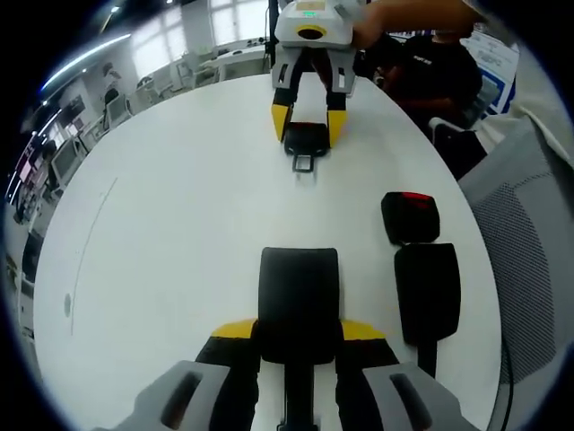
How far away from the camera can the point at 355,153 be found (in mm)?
219

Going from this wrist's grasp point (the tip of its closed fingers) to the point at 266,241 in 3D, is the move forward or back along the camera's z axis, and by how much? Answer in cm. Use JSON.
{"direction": "forward", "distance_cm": 4.5}

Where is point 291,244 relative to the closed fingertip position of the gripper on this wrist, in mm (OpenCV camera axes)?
(-7, -46, 43)

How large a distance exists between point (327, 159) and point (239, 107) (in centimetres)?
23.4

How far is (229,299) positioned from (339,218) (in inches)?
4.65

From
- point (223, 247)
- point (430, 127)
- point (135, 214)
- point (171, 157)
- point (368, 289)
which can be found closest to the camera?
point (368, 289)

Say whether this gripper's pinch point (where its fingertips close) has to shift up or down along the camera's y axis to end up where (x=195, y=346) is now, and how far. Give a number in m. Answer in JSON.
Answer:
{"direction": "down", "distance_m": 0.035}

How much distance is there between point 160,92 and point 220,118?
11.934ft

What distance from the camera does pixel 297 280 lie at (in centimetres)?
10.5

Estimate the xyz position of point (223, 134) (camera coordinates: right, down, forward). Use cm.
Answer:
(-11.0, -14.6, 25.1)

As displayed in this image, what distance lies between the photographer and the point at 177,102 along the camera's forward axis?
0.394 meters

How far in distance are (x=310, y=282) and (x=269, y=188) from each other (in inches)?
4.62

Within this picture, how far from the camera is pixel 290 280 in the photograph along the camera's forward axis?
0.345 feet

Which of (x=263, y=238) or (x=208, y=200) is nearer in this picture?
(x=263, y=238)

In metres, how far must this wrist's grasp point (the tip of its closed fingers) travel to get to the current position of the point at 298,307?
0.024

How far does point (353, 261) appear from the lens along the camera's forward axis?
5.90 inches

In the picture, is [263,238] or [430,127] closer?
[263,238]

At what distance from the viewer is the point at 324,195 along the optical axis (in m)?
0.184

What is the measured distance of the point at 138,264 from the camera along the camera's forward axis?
0.148 meters

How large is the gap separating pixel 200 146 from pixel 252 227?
174 millimetres

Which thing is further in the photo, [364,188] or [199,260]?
[364,188]

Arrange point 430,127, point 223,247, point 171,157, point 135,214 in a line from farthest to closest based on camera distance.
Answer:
point 430,127 > point 171,157 > point 135,214 > point 223,247

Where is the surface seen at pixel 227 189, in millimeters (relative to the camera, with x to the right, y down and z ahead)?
(-73, -42, 191)

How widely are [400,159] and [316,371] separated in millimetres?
258

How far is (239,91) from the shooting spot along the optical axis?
1.205 ft

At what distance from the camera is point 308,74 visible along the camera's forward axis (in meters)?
0.428

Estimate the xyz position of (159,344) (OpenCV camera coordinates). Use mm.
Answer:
(-120, 101, 112)
